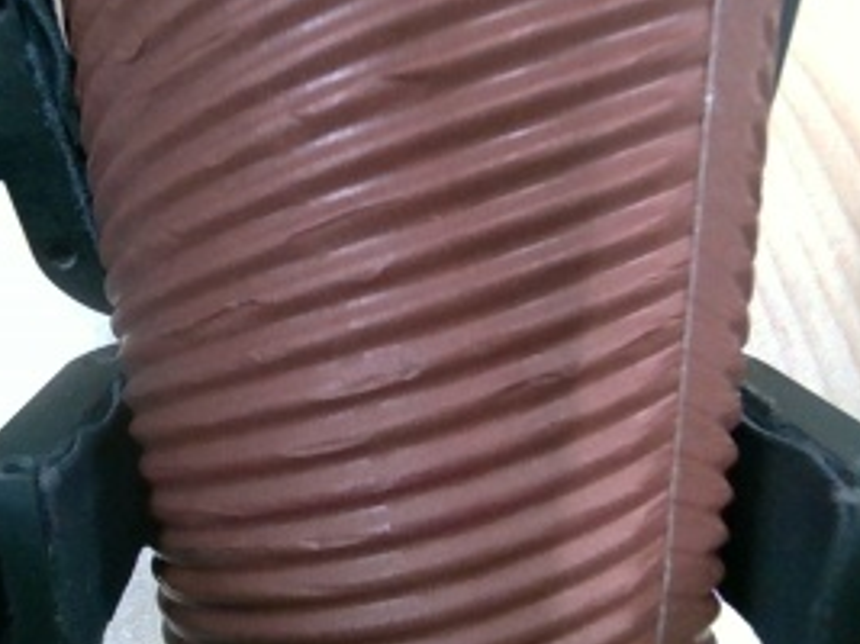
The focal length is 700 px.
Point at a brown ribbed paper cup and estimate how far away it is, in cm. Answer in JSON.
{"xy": [423, 149], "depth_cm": 5.2}
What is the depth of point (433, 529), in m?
0.06
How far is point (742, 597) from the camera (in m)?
0.08
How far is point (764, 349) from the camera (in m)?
0.16
